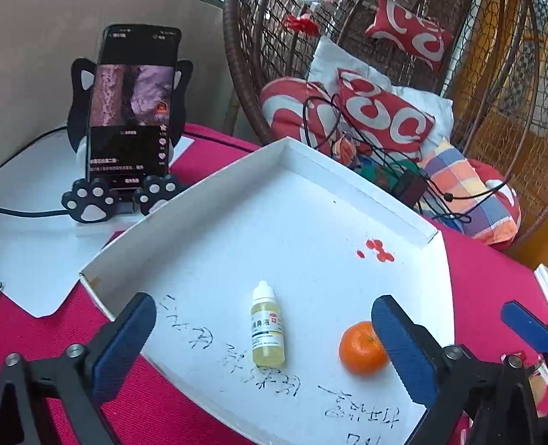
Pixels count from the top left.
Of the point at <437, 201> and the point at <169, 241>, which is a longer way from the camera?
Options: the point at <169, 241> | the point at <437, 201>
the point at <437, 201>
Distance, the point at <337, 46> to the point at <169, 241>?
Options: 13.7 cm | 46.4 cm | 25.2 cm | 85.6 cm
85.6 cm
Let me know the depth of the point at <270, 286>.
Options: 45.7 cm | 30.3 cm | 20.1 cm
20.1 cm
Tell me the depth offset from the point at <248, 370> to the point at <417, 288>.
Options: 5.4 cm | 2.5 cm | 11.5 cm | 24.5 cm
11.5 cm
